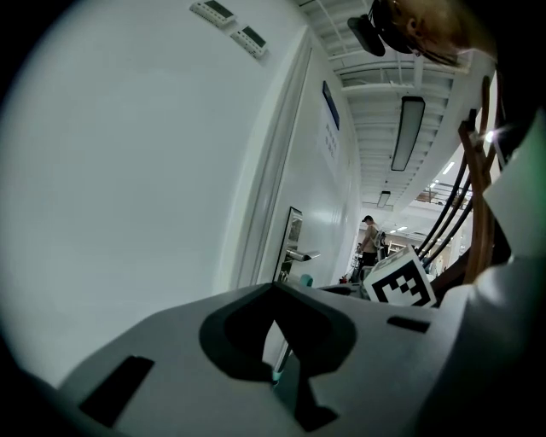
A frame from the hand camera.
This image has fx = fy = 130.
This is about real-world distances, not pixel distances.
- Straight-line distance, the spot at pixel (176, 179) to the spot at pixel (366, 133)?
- My estimate is 2.217 m.
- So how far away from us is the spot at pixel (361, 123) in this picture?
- Approximately 1.247 m.
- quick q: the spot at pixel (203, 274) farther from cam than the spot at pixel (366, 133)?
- No.
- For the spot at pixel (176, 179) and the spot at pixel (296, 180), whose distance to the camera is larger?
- The farther one is the spot at pixel (296, 180).
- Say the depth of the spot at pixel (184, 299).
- Roughly 0.166 m.
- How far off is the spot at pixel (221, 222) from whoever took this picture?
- Close to 0.206 m.
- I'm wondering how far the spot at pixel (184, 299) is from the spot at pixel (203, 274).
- About 0.053 m apart.
